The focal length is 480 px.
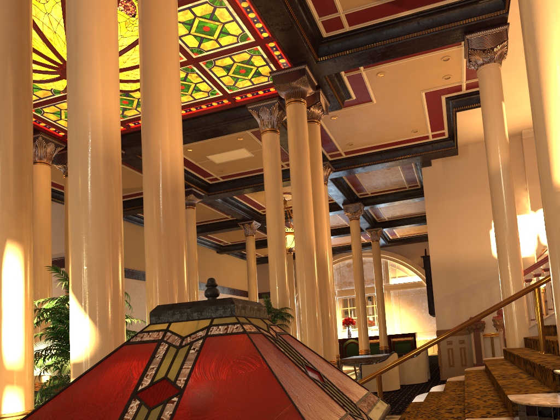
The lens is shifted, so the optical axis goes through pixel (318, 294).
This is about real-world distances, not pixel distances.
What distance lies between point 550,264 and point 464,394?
115 inches

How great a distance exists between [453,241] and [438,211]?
95 cm

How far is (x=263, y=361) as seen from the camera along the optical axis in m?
0.38

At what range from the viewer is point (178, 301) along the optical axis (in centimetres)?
399

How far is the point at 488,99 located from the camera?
7.47 meters

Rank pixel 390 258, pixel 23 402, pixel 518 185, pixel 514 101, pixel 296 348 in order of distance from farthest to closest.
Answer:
1. pixel 390 258
2. pixel 518 185
3. pixel 514 101
4. pixel 23 402
5. pixel 296 348

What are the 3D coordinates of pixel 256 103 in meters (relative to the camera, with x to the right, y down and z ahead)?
(-1.22, -3.65, 9.05)

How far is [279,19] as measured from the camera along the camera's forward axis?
22.4 ft

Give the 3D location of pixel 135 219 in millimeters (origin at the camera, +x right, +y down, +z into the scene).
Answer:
(-6373, -2641, 16592)

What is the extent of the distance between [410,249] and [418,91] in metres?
15.1

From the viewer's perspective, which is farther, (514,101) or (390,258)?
(390,258)

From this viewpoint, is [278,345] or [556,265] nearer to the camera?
[278,345]

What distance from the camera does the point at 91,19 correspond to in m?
3.36

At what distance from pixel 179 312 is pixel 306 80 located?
27.5ft

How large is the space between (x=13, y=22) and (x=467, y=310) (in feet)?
37.2

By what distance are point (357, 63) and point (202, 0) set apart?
2684 mm

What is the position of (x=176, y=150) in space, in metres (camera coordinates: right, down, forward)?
(-1.25, -1.26, 4.16)

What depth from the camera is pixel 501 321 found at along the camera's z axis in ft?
28.6

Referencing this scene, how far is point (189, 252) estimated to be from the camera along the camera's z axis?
43.9ft

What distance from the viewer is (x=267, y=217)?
902 centimetres

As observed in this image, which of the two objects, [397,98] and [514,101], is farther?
[514,101]

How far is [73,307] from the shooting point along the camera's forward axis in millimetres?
3163

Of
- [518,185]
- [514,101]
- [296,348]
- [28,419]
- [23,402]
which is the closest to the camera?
[28,419]
